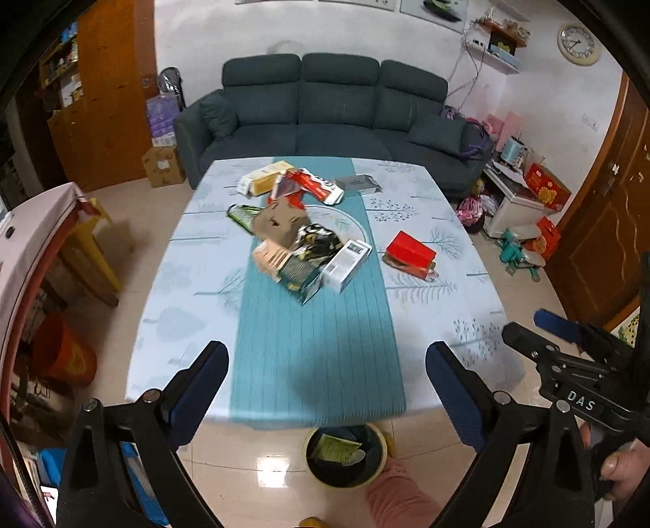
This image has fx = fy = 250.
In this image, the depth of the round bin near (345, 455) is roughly 70 cm.
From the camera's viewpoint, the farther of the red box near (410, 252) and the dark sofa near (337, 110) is the dark sofa.
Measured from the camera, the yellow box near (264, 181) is 52 cm away.
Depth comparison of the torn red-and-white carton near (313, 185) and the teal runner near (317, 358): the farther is the torn red-and-white carton.
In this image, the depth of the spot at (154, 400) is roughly 6 cm.
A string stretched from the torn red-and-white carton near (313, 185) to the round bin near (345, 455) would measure 85 cm.
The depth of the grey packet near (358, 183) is 56 cm.
